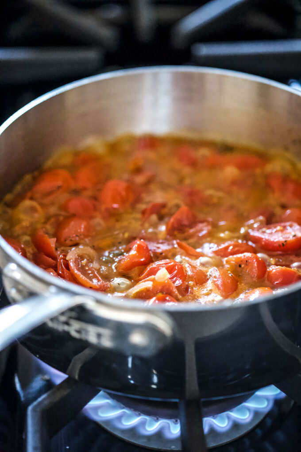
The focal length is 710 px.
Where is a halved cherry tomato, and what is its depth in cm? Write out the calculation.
Position in the image: (171, 270)
Edge pixels: (147, 266), (185, 278)
Span in pixels = √((185 − 147)² + (278 − 266)²) = 40 px
True span ≈ 2.7 cm
Distance = focal length × true span ÷ span in pixels = 710 × 2.7 ÷ 40 = 47.9 cm
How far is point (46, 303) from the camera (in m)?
0.363
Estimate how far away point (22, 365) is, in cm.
48.6
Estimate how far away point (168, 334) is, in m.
0.373
